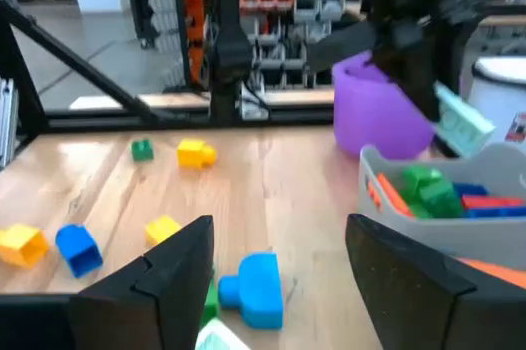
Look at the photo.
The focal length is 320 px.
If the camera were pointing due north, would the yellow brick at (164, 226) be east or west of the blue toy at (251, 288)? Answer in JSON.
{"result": "west"}

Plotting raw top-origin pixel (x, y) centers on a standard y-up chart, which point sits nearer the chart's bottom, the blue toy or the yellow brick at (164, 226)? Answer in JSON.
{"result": "the yellow brick"}

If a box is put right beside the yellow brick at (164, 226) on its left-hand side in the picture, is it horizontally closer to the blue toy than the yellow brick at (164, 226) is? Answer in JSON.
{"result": "no"}

